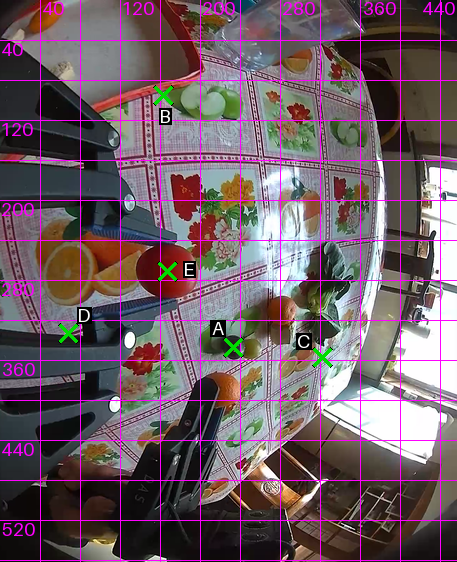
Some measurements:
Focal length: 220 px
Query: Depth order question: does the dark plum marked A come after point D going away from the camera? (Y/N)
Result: Y.
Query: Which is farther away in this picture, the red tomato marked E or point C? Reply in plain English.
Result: Looking at the red tomato marked E and point C, the one further back is point C.
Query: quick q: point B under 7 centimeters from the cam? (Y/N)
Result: N.
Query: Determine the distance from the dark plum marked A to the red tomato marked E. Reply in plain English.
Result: The distance of the dark plum marked A from the red tomato marked E is about 14.9 centimeters.
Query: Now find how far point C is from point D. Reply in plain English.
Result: The distance of point D from point C is about 42.3 centimeters.
